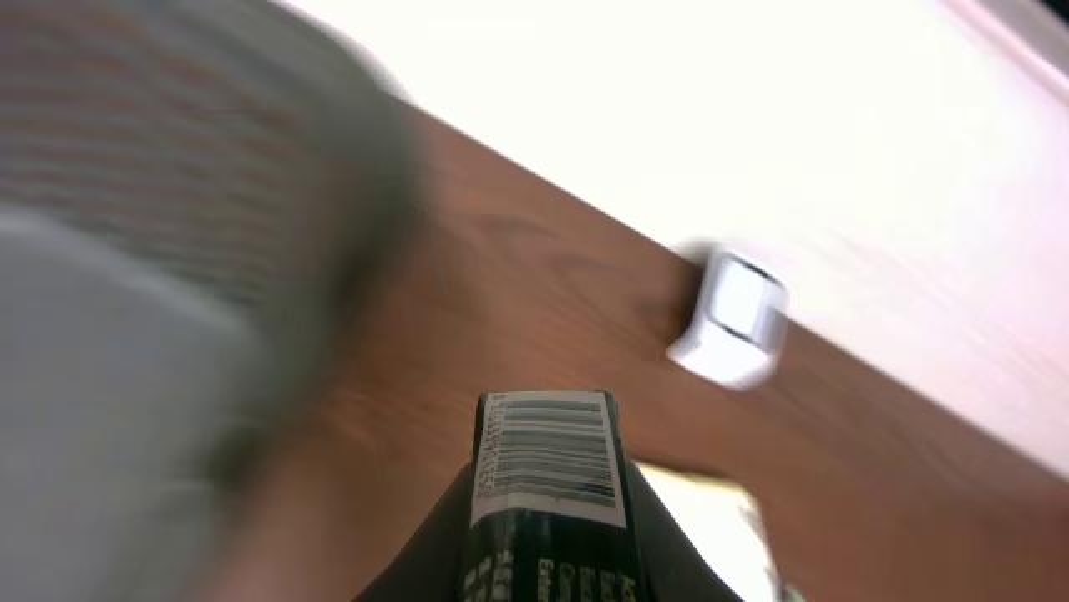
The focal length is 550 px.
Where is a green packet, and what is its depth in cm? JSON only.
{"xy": [552, 545], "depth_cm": 6.4}
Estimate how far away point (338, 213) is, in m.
0.509
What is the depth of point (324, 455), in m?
0.418
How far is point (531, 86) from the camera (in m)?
0.532
